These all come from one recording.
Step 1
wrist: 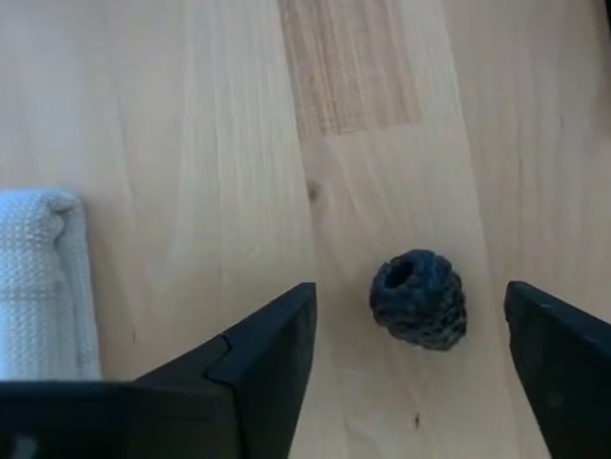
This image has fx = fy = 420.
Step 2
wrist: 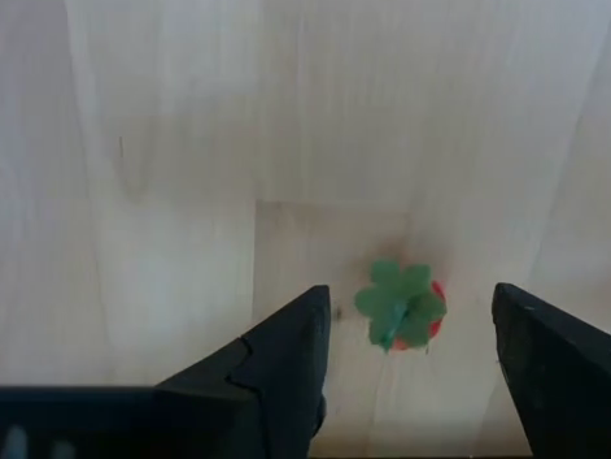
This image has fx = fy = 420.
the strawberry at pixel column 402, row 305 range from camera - 12.9cm
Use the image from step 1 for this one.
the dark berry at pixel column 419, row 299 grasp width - 2.4cm
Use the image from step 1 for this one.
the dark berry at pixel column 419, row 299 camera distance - 10.0cm
